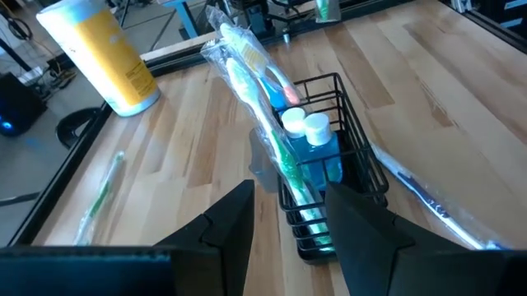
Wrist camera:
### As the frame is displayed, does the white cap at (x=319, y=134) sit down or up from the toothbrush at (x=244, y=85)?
down

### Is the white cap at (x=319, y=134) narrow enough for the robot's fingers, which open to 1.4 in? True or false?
true

